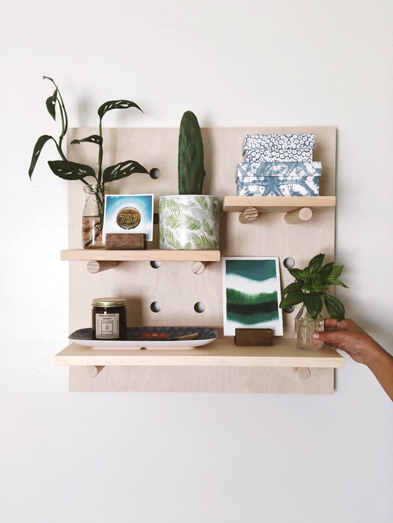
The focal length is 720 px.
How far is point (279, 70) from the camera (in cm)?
164.2
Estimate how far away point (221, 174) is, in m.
1.628
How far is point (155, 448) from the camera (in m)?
1.667
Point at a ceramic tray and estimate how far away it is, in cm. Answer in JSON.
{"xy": [146, 342], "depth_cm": 148.2}
